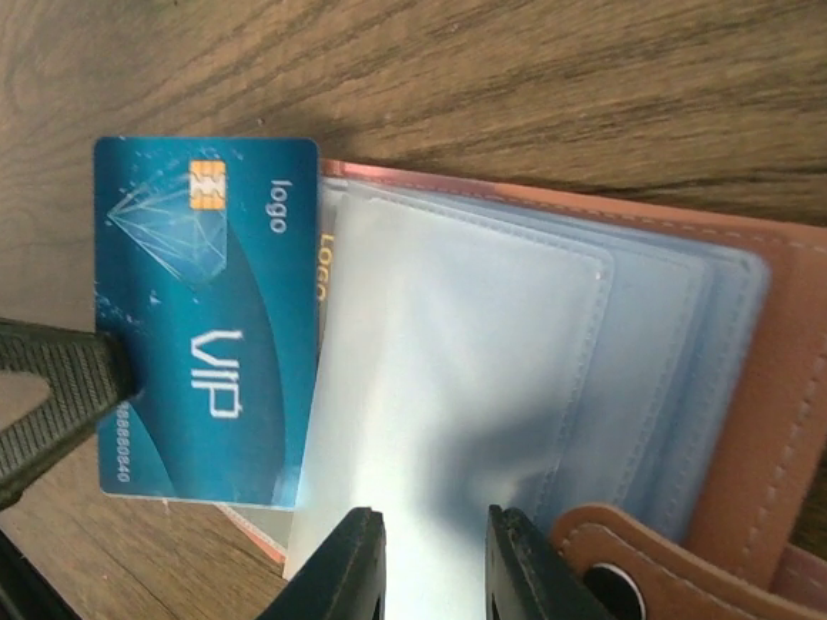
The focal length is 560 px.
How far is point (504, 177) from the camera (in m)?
0.103
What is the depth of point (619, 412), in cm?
8.3
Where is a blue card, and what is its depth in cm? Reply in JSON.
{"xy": [207, 220], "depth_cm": 12.5}
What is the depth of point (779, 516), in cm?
7.3
